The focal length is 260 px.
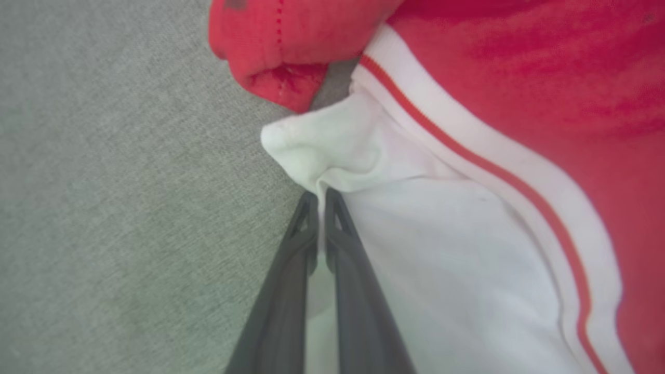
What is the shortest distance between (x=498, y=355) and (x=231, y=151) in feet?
0.430

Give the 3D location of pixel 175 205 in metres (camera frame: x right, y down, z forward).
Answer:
(-0.065, 0.011, 0.106)

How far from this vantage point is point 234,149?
102mm

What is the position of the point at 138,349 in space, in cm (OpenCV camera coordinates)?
(-8.7, 7.7, 11.0)

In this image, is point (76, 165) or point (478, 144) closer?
point (478, 144)

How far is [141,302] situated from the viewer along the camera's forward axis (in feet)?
0.358

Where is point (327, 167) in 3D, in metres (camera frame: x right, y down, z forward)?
(-0.002, -0.005, 0.098)

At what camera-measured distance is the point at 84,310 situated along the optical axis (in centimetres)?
11.4

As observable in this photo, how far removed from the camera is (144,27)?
10.9cm

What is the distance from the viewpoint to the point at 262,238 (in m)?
0.101

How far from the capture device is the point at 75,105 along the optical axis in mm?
114

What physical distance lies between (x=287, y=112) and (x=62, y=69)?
0.119 m

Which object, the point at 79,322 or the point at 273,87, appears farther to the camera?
the point at 79,322

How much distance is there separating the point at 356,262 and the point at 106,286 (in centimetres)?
11.9

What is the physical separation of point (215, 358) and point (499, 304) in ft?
0.388

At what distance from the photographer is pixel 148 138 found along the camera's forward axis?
0.353ft

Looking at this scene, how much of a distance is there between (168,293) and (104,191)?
0.054 metres

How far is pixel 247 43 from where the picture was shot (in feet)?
0.226

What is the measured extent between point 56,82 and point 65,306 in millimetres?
109

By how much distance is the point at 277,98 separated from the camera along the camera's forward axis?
9.1cm
